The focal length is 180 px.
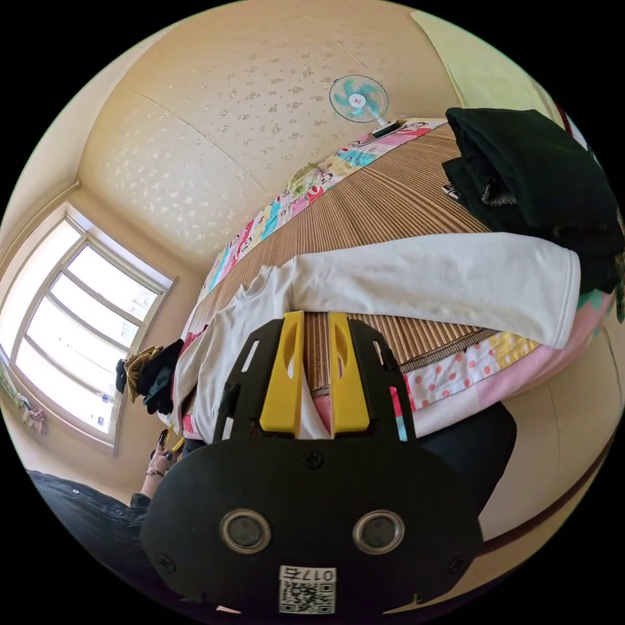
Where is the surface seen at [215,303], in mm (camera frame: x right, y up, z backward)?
(-644, 110, -1120)

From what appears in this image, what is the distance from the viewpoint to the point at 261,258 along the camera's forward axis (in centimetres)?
93.1

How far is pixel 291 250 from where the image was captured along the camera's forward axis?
728 mm

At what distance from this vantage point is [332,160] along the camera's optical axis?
3.825ft

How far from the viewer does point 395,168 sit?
545mm

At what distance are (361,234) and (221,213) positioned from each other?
6.126 ft

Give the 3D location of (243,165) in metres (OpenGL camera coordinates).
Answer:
(-0.641, 1.467, -1.288)

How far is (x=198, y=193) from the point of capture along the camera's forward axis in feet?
4.69

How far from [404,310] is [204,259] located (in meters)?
2.51

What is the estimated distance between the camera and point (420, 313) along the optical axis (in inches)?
10.23

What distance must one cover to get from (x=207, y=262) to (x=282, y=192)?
4.377 ft

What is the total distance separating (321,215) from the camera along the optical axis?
2.378 ft

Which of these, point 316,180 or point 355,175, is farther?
point 316,180

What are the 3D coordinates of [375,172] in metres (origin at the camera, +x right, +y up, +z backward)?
(0.287, 0.663, -0.630)

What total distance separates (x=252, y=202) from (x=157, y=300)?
1668mm

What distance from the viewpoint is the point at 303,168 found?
47.55 inches

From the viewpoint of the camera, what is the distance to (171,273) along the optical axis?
190.2 cm

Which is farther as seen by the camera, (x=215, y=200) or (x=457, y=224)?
(x=215, y=200)

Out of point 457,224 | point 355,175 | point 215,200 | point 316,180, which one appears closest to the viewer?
point 457,224

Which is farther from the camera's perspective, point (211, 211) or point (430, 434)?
point (211, 211)

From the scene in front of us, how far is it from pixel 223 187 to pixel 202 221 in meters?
0.49

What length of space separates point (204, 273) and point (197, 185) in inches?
47.65

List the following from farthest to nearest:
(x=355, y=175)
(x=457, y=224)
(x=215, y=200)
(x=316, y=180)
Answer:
(x=215, y=200)
(x=316, y=180)
(x=355, y=175)
(x=457, y=224)
